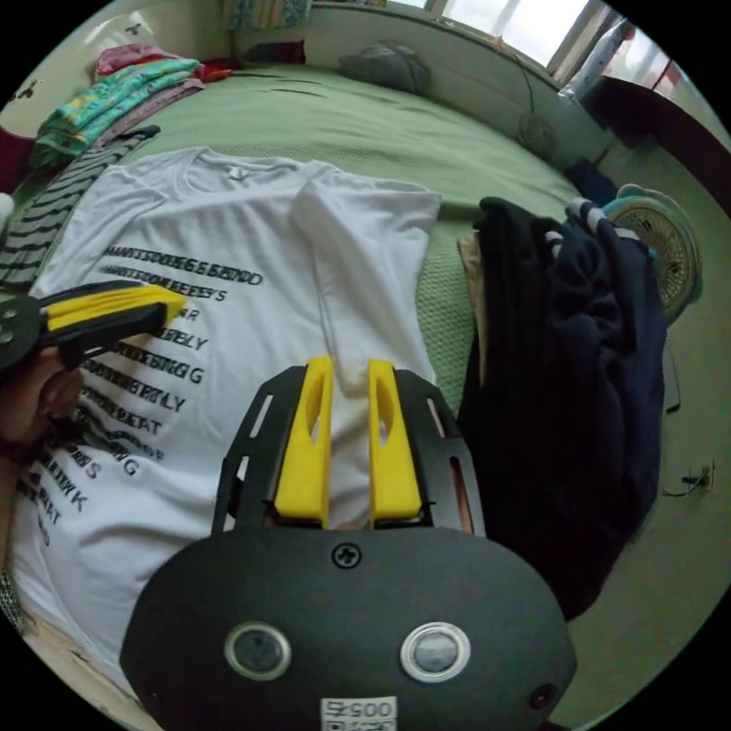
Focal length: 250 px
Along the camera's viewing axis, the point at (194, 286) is 7.7 inches out.
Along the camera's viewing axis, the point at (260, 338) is 7.6 inches out.
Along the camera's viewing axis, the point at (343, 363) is 7.9 inches out.
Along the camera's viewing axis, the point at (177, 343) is 6.8 inches out.
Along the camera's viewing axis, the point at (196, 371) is 6.7 inches out.
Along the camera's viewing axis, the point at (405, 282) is 9.0 inches out.
